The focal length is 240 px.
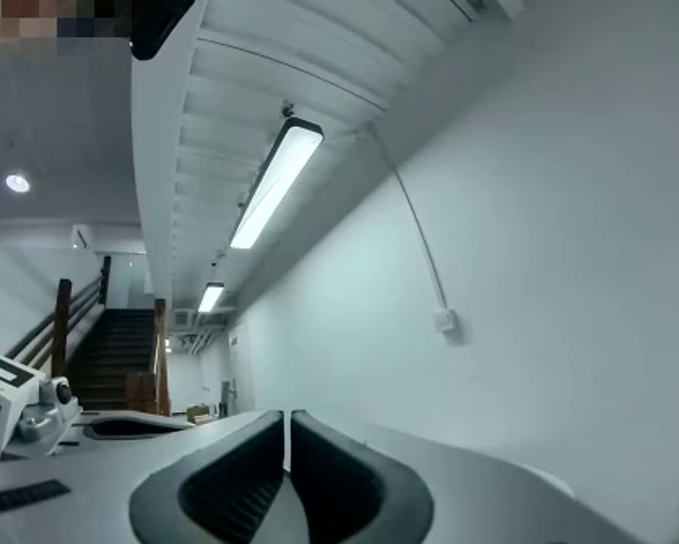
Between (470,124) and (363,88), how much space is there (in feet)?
2.072

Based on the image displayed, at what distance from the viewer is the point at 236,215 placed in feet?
6.709

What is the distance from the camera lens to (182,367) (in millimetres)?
4987

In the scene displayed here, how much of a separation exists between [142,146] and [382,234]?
141.0cm

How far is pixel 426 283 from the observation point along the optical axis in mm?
1208

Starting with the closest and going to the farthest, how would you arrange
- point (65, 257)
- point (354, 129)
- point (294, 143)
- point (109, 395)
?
point (294, 143), point (354, 129), point (109, 395), point (65, 257)

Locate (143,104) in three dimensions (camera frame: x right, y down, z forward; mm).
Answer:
(-835, -799, 785)

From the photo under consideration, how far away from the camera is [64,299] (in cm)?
193.6

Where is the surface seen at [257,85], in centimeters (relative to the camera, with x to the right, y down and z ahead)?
(-38.3, -100.3, 109.6)

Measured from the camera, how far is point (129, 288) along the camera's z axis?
4.031 m

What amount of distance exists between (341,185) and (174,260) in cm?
208.3

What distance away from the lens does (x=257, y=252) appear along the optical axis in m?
2.753

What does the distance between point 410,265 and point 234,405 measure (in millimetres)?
4075

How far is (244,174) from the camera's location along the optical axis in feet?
5.413

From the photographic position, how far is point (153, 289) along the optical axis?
2481mm

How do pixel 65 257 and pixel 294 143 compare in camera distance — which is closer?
pixel 294 143

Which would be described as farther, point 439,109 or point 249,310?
point 249,310

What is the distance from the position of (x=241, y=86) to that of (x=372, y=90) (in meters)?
0.736

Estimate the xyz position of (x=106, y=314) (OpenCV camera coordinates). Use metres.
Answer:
(-4.258, 0.726, 3.233)

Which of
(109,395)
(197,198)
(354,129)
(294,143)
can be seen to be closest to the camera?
(294,143)

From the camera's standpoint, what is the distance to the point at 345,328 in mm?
1664

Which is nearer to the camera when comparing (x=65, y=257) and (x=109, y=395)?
(x=109, y=395)

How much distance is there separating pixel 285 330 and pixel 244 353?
144.6cm
